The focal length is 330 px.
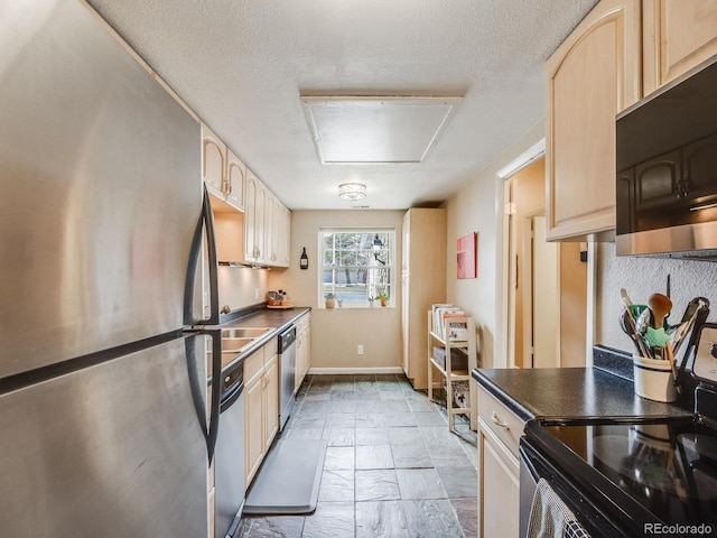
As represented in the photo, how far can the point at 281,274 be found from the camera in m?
4.62

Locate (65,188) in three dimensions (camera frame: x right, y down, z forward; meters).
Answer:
(-0.49, -0.13, 0.55)

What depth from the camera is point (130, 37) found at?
1268mm

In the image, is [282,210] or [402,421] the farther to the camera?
[282,210]

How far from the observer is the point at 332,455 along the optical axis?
8.09 feet

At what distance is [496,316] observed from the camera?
258 cm

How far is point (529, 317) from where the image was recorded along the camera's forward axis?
310cm

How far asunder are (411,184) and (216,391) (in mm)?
2752

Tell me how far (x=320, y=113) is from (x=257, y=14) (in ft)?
2.22

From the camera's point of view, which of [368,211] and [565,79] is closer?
[565,79]

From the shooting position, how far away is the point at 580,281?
2.57m

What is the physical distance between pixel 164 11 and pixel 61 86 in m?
0.86

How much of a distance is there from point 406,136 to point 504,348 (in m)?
1.71

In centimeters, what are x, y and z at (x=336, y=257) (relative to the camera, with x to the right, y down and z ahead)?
(-32, -17, 481)

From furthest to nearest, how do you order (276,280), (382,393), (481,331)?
(276,280), (382,393), (481,331)

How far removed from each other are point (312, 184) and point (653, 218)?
2838 mm

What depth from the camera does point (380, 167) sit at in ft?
9.04

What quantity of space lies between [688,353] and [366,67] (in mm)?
1575

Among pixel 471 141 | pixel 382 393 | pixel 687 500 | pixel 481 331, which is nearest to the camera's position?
pixel 687 500

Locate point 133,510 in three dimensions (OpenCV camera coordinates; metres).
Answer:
(-0.46, 0.50, 0.69)

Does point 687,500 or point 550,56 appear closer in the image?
point 687,500

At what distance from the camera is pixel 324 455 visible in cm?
246

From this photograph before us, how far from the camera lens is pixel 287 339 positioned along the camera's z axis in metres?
2.90
